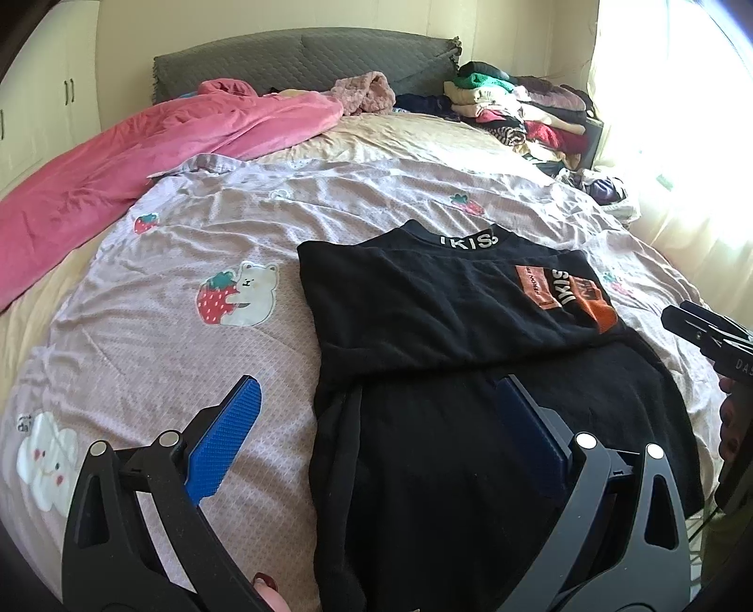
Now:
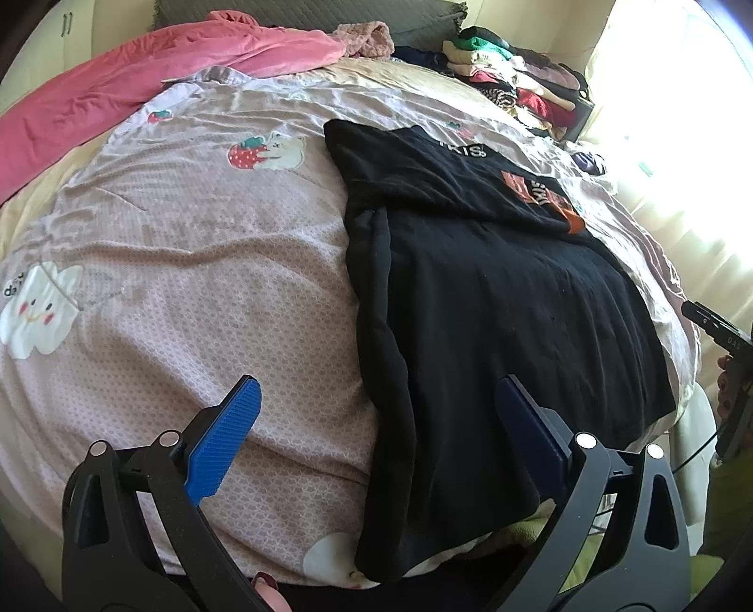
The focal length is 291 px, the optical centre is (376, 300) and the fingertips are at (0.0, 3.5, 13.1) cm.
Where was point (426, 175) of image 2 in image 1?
[414, 322]
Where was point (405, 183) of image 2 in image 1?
[386, 346]
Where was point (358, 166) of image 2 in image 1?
[331, 321]
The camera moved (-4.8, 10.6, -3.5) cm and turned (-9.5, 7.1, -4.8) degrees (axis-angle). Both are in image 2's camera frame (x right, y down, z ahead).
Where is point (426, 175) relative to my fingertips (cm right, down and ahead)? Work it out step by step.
Same point in image 1: (414, 322)
Lens distortion: too large to triangulate
Estimated depth ≈ 27.1 cm
Right of the camera ≈ 5.1 cm
Down from the camera ≈ -12.6 cm
Offset = (right, down, depth) - fingertips = (5.1, -12.6, 27.1) - (0.0, 3.5, 13.1) = (5.1, -16.1, 14.0) cm
Would closing now pinch that exact spot? no
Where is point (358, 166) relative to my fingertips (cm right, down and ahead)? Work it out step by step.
Same point in image 1: (331, 321)
Lens distortion: too large to triangulate
Estimated depth ≈ 26.6 cm
Right of the camera ≈ -1.8 cm
Down from the camera ≈ -13.2 cm
Offset = (right, down, depth) - fingertips = (-1.8, -13.2, 26.6) - (0.0, 3.5, 13.1) = (-1.8, -16.7, 13.5) cm
Would closing now pinch that exact spot? no
